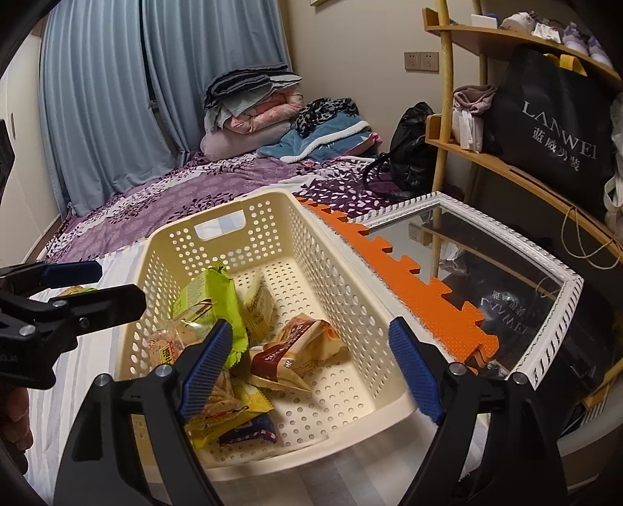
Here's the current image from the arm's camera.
[request] Determine the distance from the spot at (277, 253) to the spot at (192, 431). [inches] No need to be exact. Number only.
[reply] 10
[request] in the picture how much farther away the spot at (277, 253) is than the spot at (215, 275)
[inches] No need to be exact. Number only.
[reply] 4
[request] Tell me whether the spot at (334, 84) is closer to the camera than the spot at (373, 318). Write 1 for yes and 0 for no.
[reply] 0
[request] Please identify which of the spot at (192, 431) and the spot at (287, 430) is nearest the camera.
[reply] spot at (192, 431)
[request] Estimate how far from the lens the spot at (283, 383) is. [inches] No need to be exact. Number only.
[reply] 7
[request] Using depth, how far is the spot at (334, 84) from the spot at (287, 430)? [inches] No need to be exact. Number only.
[reply] 59
